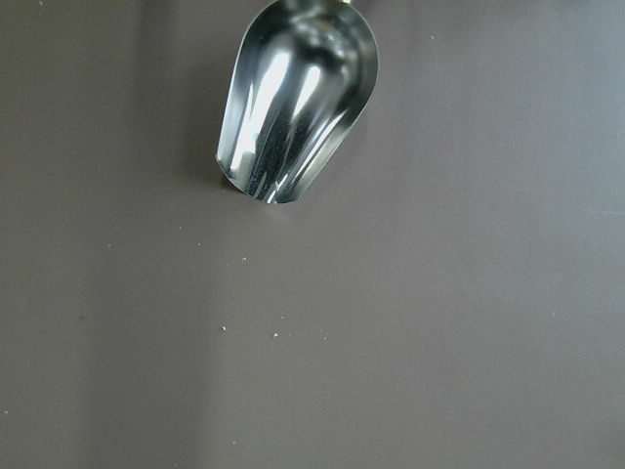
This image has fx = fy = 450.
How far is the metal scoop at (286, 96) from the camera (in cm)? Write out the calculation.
True size ≈ 9.3 cm
Opposite edges: (232, 82), (359, 115)
Size in the image = sqrt((359 - 232)^2 + (115 - 82)^2) = 131 px
Depth = focal length * true size / size in the image = 450 * 9.3 / 131 = 31.9 cm
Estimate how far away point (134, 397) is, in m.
0.340
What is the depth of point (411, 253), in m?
0.354
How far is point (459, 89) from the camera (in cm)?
35.7
